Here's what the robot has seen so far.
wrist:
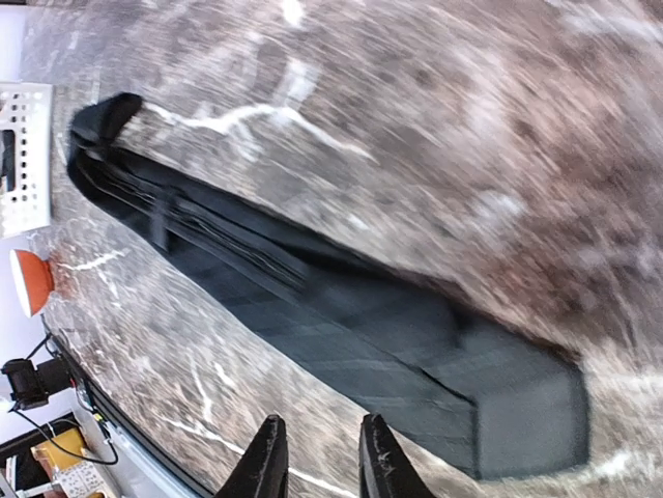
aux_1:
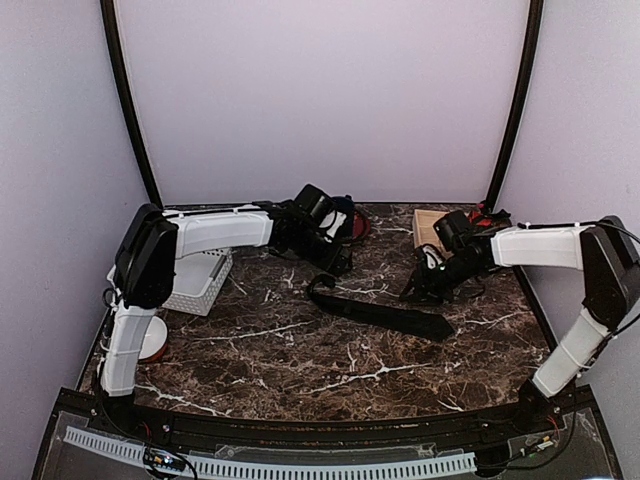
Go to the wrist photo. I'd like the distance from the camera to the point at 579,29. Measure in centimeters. 7.9
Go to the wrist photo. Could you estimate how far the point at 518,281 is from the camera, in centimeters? 11.1
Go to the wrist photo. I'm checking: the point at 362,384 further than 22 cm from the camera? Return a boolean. False
